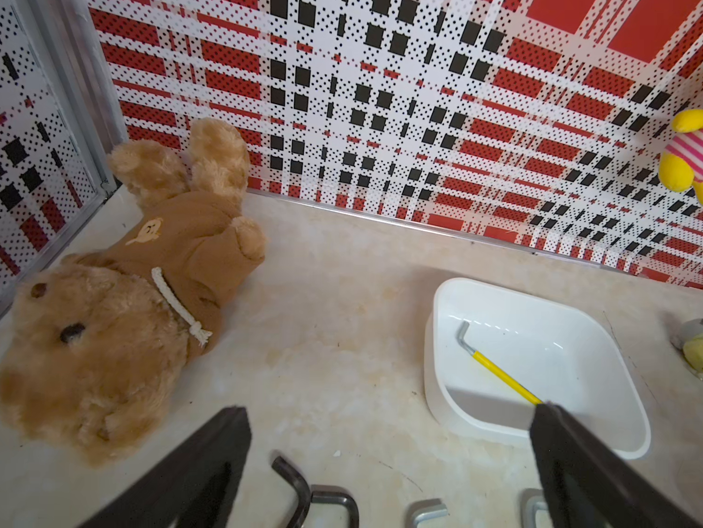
From the end effector fingertips to the brown plush bear at (128, 295) it is 249 mm.
